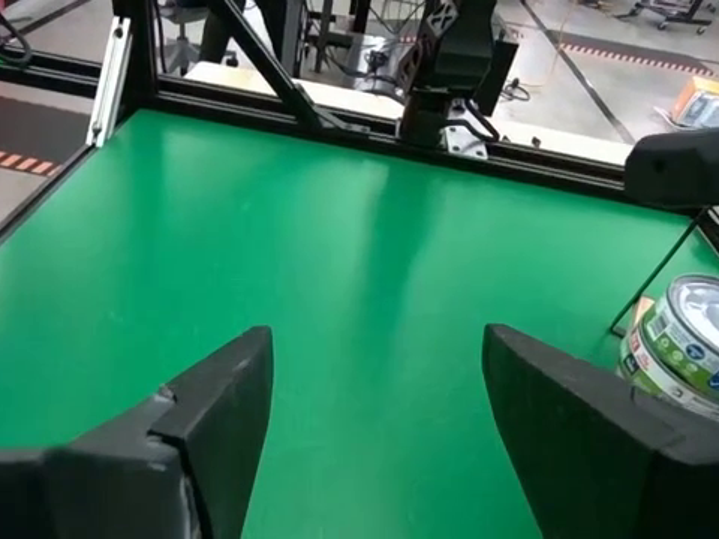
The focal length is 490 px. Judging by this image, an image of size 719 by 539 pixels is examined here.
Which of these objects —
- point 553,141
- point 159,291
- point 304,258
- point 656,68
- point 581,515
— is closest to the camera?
point 581,515

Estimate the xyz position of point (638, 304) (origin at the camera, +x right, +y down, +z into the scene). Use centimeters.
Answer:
(23.0, 2.9, 42.1)

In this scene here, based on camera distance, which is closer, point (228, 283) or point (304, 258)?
point (228, 283)

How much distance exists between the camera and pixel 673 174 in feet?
0.671

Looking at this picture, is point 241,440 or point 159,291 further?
point 159,291

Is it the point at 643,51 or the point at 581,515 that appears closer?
the point at 581,515

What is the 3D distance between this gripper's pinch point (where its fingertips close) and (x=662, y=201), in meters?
0.169

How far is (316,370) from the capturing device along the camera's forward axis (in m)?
0.358

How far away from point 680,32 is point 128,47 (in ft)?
19.271

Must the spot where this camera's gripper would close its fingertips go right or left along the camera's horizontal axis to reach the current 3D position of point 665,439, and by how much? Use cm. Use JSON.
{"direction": "right", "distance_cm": 3.6}

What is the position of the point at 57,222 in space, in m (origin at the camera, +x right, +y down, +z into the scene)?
(-0.272, -0.043, 0.419)

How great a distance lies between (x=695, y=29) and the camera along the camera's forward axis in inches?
199.97

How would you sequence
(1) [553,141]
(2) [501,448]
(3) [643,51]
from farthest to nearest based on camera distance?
(3) [643,51]
(1) [553,141]
(2) [501,448]

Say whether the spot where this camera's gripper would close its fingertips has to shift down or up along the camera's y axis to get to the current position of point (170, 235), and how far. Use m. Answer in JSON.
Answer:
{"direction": "up", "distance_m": 0.049}

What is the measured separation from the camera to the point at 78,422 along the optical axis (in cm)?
29.2

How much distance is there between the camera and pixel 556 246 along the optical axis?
0.538m

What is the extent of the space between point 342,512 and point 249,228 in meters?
0.272

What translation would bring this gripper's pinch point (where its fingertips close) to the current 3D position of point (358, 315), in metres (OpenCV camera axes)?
(-0.004, 0.020, 0.298)

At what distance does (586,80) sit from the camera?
11.320 ft

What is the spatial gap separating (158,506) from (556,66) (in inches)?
161.09

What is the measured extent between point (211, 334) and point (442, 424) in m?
0.181

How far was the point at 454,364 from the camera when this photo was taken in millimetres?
389

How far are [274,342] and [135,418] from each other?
31.0 cm

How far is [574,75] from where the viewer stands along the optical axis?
3.465 meters

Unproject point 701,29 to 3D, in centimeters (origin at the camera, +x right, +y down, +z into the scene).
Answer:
(338.5, -238.7, 507.9)

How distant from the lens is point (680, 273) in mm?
543

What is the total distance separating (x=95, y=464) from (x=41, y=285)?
0.396 meters
